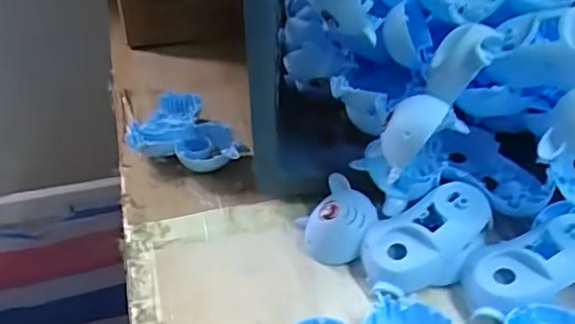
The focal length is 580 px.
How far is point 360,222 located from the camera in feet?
1.613

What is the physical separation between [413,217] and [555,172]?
0.128 meters

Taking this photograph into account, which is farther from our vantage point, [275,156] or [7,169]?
[7,169]

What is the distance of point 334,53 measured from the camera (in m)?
0.575

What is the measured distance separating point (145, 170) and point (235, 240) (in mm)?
148

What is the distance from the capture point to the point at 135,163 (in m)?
0.624

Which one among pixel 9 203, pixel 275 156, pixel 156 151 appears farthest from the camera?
pixel 9 203

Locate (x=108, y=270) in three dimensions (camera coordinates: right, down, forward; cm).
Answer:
(-36.5, 22.1, 118.1)

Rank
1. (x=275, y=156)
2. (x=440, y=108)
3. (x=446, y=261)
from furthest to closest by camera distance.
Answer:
(x=275, y=156), (x=446, y=261), (x=440, y=108)

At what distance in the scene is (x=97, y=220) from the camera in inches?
43.24

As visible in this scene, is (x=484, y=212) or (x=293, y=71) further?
(x=293, y=71)

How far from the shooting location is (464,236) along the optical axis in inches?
18.10

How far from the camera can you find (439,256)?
1.492 feet

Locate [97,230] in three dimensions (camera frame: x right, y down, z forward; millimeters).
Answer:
(-366, 133, 1118)

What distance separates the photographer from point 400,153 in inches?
16.21

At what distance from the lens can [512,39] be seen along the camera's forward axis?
46.8 cm

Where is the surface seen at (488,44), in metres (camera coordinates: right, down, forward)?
(0.141, -0.082, 0.407)

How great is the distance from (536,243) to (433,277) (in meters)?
0.084

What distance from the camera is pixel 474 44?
0.401m

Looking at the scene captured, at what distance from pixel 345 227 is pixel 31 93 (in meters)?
0.550

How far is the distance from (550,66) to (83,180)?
86.8cm

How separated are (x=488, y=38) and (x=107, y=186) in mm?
832

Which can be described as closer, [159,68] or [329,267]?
[329,267]
